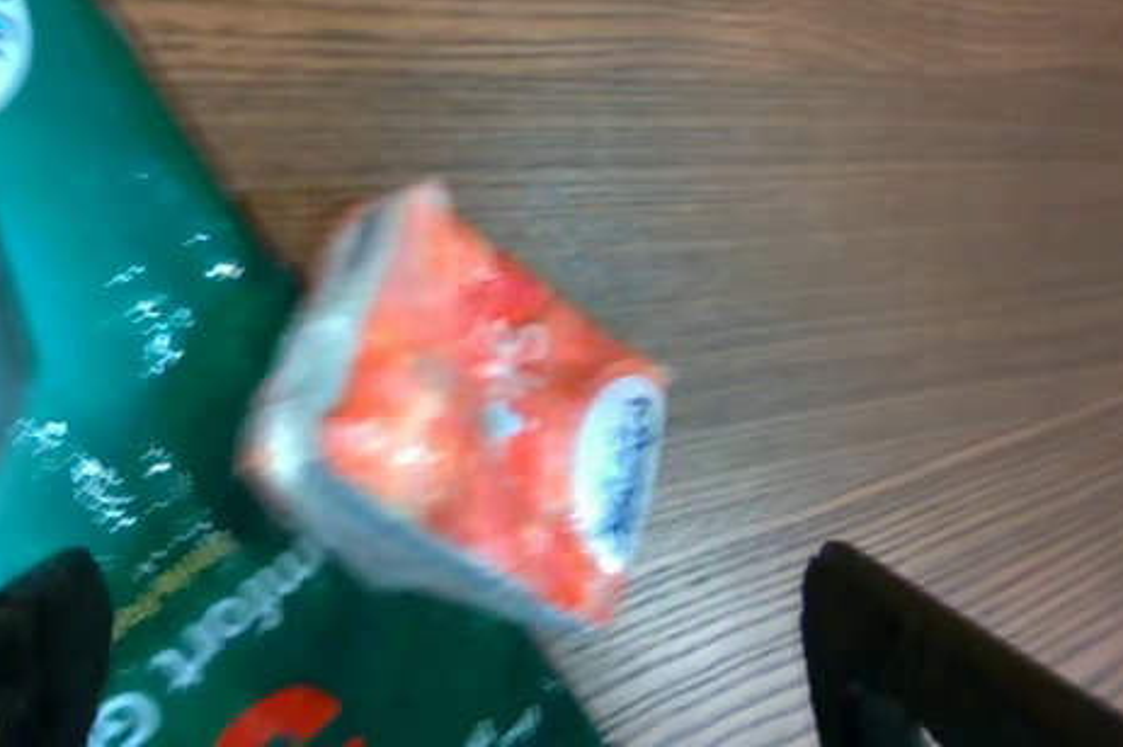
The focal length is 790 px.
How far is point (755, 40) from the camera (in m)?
0.19
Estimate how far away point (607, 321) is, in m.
0.18
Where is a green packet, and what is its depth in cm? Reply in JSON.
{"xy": [47, 479], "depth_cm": 11.8}
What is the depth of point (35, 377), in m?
0.12
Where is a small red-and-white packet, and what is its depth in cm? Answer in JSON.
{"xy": [464, 449], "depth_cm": 12.5}
